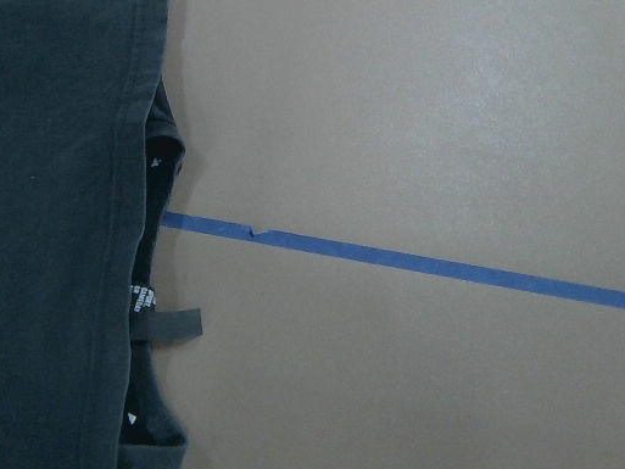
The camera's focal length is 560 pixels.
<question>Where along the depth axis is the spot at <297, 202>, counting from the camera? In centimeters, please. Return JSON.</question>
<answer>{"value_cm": 35.3}</answer>
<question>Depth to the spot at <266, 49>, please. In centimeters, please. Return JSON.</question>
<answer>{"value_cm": 38.8}</answer>
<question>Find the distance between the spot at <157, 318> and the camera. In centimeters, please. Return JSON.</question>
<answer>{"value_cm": 32.7}</answer>
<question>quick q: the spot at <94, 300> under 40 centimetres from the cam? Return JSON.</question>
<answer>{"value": true}</answer>
